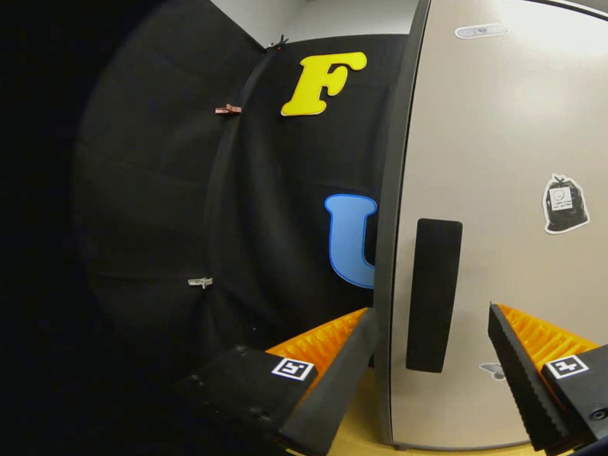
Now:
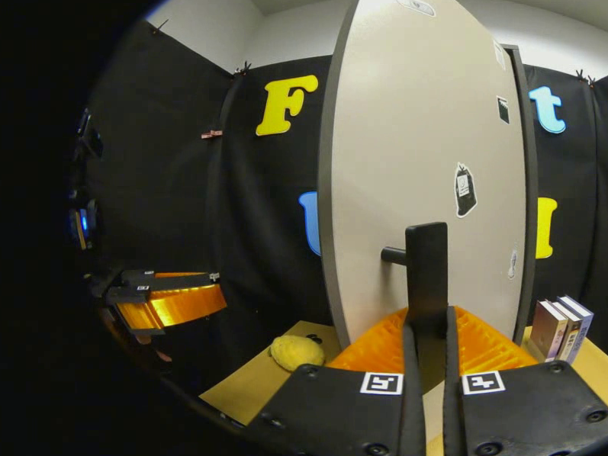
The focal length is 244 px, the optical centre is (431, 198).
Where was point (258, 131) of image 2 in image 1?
[284, 110]
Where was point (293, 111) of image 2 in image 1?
[331, 90]
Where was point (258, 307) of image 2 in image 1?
[254, 324]
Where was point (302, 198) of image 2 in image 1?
[329, 201]
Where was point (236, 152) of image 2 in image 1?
[253, 133]
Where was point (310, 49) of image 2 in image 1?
[359, 28]
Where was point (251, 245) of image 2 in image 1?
[254, 251]
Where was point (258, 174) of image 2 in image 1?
[276, 162]
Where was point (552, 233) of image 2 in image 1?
out of view
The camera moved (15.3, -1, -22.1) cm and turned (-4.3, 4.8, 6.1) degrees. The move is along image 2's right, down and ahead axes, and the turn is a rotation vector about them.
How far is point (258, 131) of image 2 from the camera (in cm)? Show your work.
In image 1: (284, 110)
Lens distortion: too large to triangulate
Depth by eye ≈ 87.1 cm
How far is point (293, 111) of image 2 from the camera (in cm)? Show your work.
In image 1: (331, 90)
Lens distortion: too large to triangulate
Depth by eye ≈ 89.1 cm
